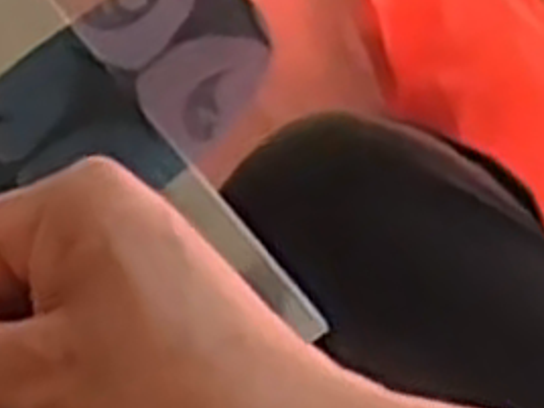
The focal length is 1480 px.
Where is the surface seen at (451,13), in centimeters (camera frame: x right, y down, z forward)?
(10.8, -11.6, 91.5)

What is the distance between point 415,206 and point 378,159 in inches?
0.81

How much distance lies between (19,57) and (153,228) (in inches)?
6.42

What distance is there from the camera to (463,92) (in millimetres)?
918

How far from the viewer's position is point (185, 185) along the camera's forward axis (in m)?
0.458

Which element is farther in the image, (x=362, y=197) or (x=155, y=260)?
(x=362, y=197)

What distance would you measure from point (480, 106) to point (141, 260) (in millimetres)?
602

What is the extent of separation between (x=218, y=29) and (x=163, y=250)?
170 millimetres

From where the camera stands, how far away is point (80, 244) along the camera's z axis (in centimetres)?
31.7

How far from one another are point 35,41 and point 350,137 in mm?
118

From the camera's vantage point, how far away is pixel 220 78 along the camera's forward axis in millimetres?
465

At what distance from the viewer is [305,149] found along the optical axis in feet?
1.720

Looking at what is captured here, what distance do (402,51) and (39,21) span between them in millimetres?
484

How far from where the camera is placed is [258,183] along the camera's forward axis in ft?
1.747

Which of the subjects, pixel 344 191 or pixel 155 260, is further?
pixel 344 191

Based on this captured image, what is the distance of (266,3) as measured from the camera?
960mm

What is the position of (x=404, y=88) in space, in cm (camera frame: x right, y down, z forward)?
(8.1, -7.2, 92.8)

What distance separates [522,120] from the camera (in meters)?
0.822

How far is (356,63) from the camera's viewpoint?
96.0cm

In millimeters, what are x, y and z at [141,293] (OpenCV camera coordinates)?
(-27, 18, 306)
